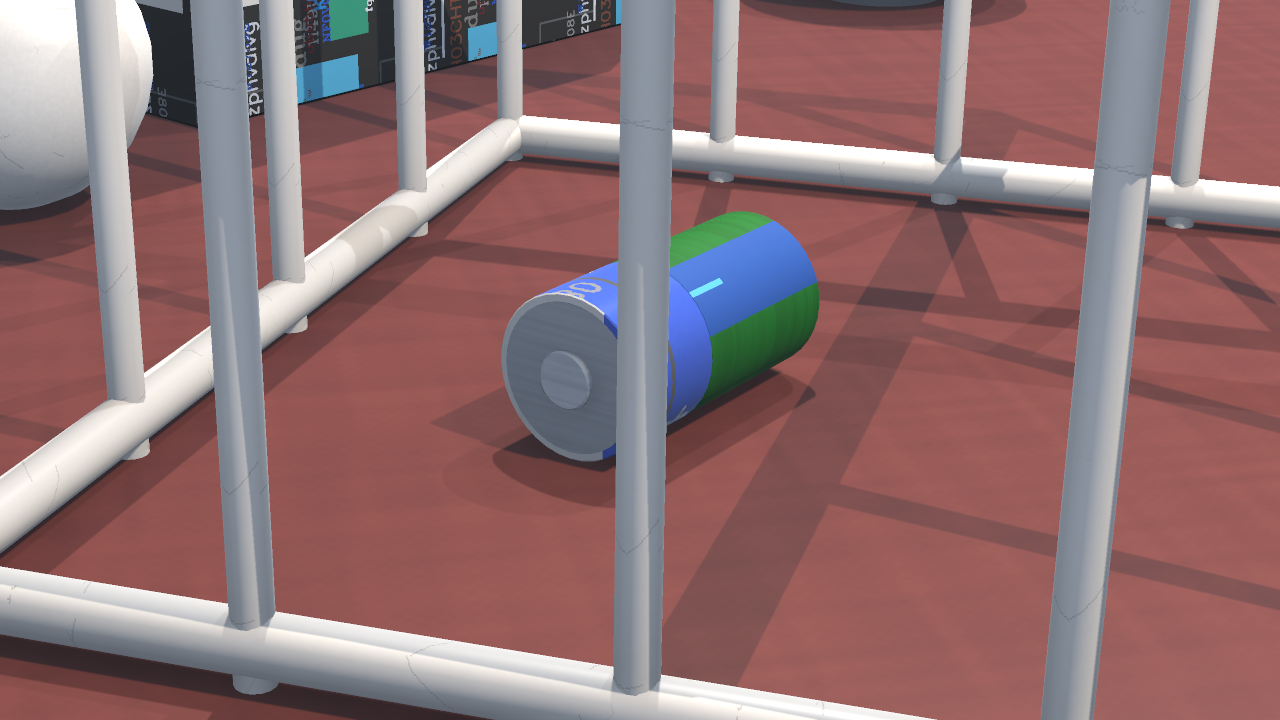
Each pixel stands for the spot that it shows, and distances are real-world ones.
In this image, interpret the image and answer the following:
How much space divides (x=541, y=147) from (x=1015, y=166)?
0.331 feet

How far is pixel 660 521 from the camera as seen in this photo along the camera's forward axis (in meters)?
0.231

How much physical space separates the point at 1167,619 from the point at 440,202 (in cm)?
18.9

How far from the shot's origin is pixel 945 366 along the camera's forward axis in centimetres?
35.5

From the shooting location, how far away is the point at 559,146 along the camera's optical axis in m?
0.457

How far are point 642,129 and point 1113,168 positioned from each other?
4.6 centimetres

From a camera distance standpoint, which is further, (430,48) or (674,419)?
(430,48)

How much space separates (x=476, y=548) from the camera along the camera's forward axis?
0.290 meters

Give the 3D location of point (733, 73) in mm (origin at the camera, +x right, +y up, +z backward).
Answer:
(19, 59, -443)

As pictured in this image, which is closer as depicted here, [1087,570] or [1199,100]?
[1087,570]

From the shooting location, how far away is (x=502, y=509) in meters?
0.301

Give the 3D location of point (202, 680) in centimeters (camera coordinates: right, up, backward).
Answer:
(-5.2, -3.8, -25.6)

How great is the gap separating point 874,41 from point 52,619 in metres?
0.364

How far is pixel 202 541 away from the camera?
0.953ft

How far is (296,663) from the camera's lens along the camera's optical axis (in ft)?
0.814

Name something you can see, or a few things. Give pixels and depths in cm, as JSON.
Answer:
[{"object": "battery", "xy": [713, 332], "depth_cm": 31.9}]

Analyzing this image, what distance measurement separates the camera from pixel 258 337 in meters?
0.239

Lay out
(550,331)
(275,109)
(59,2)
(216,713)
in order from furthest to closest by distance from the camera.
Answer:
(59,2) → (275,109) → (550,331) → (216,713)
